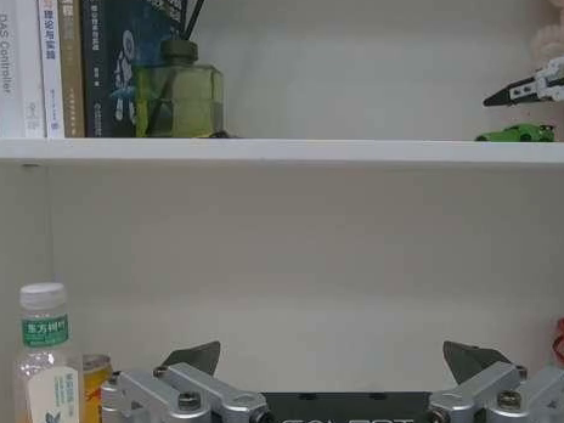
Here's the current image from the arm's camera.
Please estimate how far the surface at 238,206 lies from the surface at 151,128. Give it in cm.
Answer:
about 17.3 cm
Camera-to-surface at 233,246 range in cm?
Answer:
about 67.8 cm
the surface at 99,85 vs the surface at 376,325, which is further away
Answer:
the surface at 376,325
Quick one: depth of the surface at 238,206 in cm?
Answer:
about 67.5 cm
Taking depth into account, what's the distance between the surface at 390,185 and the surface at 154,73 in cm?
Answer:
about 33.6 cm
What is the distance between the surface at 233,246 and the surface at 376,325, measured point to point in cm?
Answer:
about 23.3 cm
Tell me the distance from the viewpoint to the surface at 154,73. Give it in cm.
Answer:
about 54.2 cm
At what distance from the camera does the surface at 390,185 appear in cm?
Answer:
about 66.5 cm
